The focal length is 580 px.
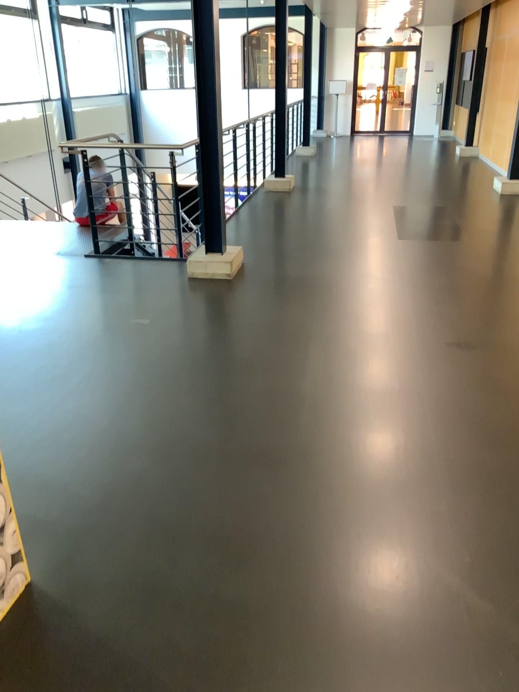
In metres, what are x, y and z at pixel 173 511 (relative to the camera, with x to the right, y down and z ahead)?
(-0.33, 0.66, 2.20)

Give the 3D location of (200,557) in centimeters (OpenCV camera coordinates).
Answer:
(-20, 75, 199)

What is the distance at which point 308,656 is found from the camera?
5.35 feet

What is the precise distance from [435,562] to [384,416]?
3.05ft

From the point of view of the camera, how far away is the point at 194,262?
483cm

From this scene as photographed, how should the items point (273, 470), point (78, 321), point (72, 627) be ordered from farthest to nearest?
point (78, 321) → point (273, 470) → point (72, 627)

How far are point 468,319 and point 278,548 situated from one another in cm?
244

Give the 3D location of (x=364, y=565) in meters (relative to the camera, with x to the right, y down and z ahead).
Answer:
(0.36, 0.76, 1.94)

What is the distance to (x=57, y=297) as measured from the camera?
434 cm

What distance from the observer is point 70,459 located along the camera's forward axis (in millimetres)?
2488

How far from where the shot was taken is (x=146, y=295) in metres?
4.37

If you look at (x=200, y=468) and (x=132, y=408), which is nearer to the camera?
(x=200, y=468)

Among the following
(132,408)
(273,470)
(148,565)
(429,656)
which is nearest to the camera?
(429,656)

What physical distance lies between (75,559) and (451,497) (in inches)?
55.5

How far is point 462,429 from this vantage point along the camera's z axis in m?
2.67

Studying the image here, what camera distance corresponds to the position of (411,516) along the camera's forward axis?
215 cm

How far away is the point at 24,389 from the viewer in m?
3.07

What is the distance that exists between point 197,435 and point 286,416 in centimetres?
44

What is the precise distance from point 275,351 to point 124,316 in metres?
1.17

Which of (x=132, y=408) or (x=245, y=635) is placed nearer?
(x=245, y=635)

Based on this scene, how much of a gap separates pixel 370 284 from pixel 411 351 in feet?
3.81

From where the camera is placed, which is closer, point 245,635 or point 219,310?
point 245,635

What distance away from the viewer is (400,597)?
1815mm
